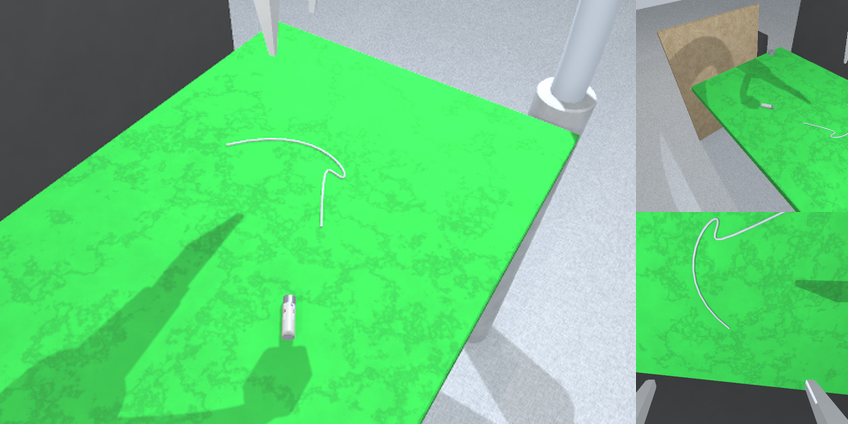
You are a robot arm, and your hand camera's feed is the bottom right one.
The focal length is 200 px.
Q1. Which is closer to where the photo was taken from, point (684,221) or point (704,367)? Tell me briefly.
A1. The nearer to the camera, of point (684,221) and point (704,367), is point (684,221).

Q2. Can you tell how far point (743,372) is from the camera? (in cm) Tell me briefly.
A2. Relative to the camera, point (743,372) sits at a depth of 42.9 centimetres.

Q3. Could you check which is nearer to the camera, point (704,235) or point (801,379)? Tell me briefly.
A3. Of the two, point (704,235) and point (801,379), the one nearest the camera is point (704,235).

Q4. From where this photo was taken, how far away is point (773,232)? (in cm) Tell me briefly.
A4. The distance between the lens and point (773,232) is 28.1 centimetres.

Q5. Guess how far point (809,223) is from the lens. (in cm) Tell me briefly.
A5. The depth of point (809,223) is 27.7 centimetres.

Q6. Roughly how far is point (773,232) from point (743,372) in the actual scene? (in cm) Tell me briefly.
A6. The Euclidean distance from point (773,232) to point (743,372) measures 27.6 centimetres.

